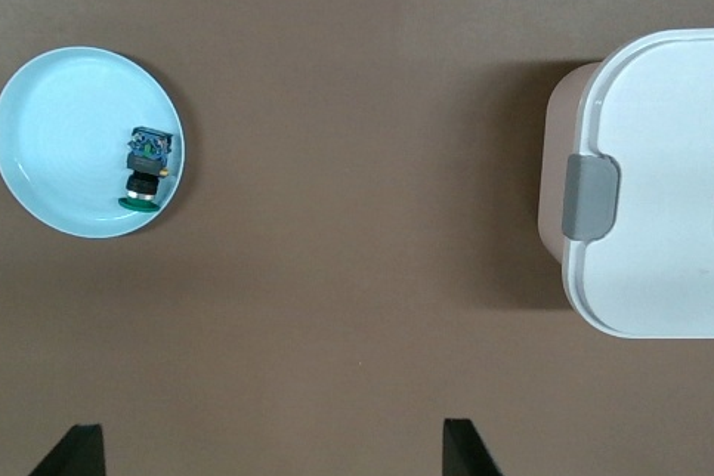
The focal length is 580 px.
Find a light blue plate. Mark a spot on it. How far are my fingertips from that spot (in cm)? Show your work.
Where the fingertips would meet: pixel (277, 431), depth ≈ 16.4 cm
Light blue plate: pixel (67, 113), depth ≈ 56.1 cm
Forward = object depth - fingertip depth = 56.1 - 16.4 = 39.7 cm
Right of the fingertips ≈ -23.2 cm
Down from the fingertips ≈ -16.2 cm
Distance = √(forward² + right² + down²) = √(39.7² + (-23.2)² + (-16.2)²) = 48.8 cm
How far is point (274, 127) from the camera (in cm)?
56.3
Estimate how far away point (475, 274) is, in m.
0.60
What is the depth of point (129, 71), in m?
0.55
